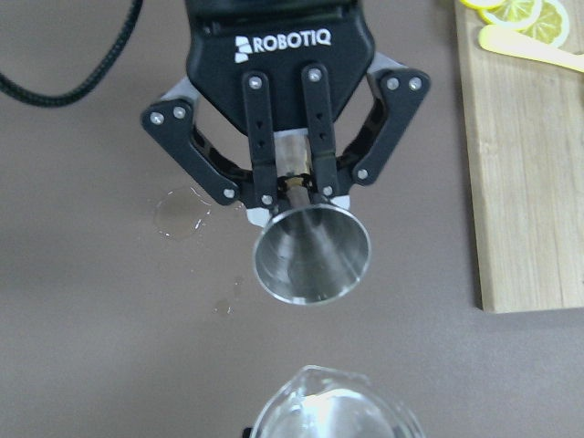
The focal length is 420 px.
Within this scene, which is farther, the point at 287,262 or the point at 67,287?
the point at 67,287

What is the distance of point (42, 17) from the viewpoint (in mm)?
360

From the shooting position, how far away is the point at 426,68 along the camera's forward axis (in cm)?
38.9

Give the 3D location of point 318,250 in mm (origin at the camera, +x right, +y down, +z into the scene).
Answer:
(12, 16, 202)

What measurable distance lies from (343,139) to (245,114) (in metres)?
0.199

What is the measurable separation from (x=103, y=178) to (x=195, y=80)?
20.7 cm

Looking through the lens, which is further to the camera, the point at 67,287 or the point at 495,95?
the point at 495,95

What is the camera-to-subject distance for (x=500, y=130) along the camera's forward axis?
1.219 feet

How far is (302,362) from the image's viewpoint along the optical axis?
352 millimetres

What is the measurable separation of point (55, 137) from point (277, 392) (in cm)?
28.1

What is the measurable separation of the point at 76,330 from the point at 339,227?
10.27 inches

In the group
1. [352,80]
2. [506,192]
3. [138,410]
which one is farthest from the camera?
[506,192]

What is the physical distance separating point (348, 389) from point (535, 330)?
0.176 m

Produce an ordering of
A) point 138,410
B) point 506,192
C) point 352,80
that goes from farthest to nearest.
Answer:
point 506,192
point 138,410
point 352,80

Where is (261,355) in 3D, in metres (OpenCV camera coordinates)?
(-0.026, 0.114, 0.350)

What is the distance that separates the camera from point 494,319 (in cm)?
37.1

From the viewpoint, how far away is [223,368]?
346 millimetres

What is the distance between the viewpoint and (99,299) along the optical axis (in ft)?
1.122

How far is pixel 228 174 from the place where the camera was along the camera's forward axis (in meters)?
0.207

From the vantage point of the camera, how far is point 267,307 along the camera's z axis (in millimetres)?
354

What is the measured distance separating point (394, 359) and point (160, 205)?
23.8 centimetres

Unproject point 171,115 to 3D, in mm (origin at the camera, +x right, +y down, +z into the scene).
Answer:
(-54, -45, 186)
